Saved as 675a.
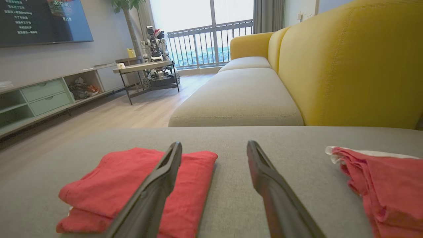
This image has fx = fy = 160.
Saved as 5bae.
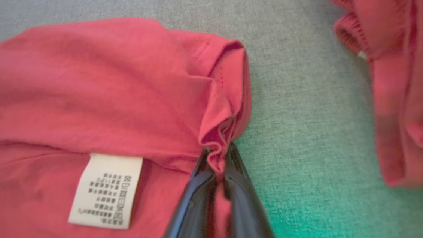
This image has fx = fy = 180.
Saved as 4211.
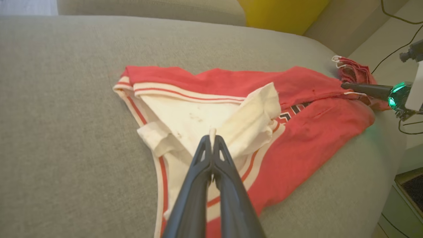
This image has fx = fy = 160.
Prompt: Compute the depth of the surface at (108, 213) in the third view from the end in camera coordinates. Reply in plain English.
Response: The distance from the camera to the surface at (108, 213) in the third view from the end is 0.21 m.

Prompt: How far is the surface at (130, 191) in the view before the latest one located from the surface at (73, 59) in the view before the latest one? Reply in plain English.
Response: The surface at (130, 191) in the view before the latest one and the surface at (73, 59) in the view before the latest one sit about 0.09 m from each other.

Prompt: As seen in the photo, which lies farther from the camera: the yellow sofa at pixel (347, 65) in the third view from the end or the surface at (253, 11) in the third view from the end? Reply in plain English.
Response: Of the yellow sofa at pixel (347, 65) in the third view from the end and the surface at (253, 11) in the third view from the end, the camera is farther from the surface at (253, 11) in the third view from the end.

